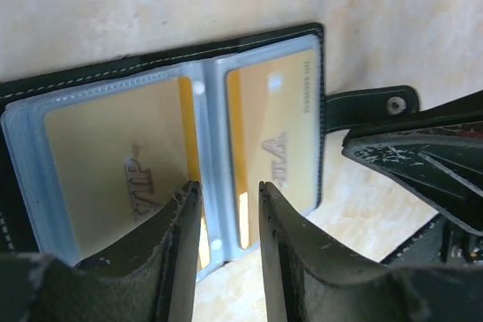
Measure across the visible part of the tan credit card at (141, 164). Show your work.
Physical size ≈ 5.1 cm
Opposite edges: (61, 186), (197, 150)
Apparent size = √((197 − 61)² + (186 − 150)²) = 141 px
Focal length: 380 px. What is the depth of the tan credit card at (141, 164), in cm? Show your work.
Depth = focal length × physical size ÷ apparent size = 380 × 5.1 ÷ 141 = 13.7 cm
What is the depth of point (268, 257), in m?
0.116
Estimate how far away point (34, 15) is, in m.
0.109
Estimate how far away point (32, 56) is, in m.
0.111
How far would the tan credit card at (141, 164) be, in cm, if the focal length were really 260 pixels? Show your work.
Depth = focal length × physical size ÷ apparent size = 260 × 5.1 ÷ 141 = 9.4 cm
